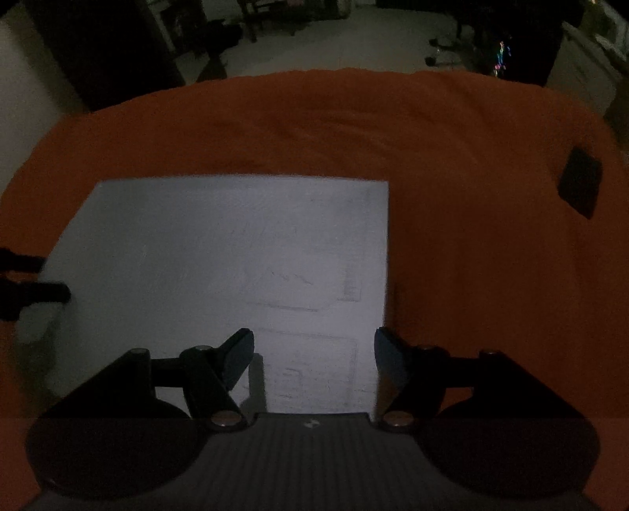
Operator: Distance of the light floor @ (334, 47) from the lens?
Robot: Approx. 155.0 cm
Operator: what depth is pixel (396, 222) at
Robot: Approx. 39.0 cm
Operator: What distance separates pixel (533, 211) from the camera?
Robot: Approx. 37.0 cm
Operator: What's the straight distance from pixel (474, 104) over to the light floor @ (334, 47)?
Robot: Approx. 155.8 cm
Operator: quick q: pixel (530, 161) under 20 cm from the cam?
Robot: No
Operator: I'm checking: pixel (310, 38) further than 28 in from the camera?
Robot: Yes
